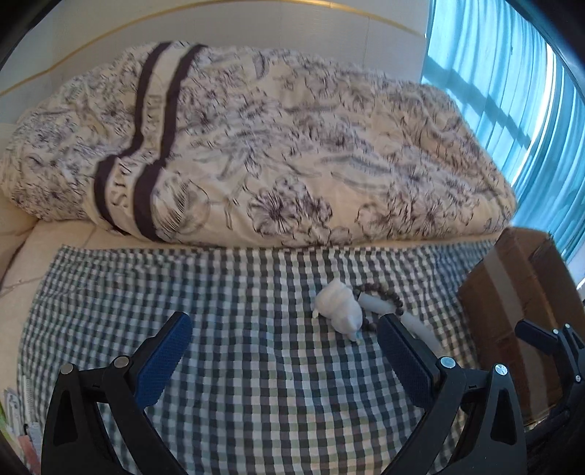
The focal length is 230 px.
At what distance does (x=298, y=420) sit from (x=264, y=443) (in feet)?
0.14

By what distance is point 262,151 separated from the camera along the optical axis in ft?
1.23

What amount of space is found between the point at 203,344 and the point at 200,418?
0.09 metres

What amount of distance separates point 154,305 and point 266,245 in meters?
0.18

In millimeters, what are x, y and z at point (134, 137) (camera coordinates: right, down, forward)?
(-359, -274, 405)

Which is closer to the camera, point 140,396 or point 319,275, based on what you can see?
point 140,396

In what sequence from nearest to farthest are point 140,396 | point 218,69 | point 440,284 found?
point 140,396 → point 440,284 → point 218,69

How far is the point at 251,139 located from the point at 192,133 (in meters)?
0.14

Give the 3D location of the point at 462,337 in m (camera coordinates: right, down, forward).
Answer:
(0.268, 0.130, 0.240)

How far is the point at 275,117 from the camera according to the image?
437mm

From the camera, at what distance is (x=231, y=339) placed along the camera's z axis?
0.25 meters

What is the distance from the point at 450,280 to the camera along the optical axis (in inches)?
12.22

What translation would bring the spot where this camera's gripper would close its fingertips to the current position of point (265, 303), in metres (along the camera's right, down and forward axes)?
(-0.023, 0.033, 0.152)

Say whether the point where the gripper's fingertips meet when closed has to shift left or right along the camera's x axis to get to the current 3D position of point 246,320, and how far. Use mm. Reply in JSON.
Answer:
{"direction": "left", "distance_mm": 45}

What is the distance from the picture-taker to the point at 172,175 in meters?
0.31

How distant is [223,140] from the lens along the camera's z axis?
39.9 centimetres

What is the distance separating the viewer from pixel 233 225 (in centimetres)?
30.0

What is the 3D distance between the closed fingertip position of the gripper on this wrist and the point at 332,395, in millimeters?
153

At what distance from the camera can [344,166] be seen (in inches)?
13.50

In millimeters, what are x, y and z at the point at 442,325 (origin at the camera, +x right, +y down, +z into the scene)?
(233, 111, 258)

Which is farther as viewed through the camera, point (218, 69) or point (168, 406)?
point (218, 69)

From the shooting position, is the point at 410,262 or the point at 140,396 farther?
the point at 410,262

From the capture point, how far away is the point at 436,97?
1.432ft

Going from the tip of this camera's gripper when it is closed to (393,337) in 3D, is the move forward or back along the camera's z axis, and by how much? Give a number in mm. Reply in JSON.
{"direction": "back", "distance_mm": 38}

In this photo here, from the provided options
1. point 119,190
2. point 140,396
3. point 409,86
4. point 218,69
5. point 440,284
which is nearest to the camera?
point 140,396

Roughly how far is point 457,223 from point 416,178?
4.93 inches

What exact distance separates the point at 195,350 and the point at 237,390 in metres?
0.07
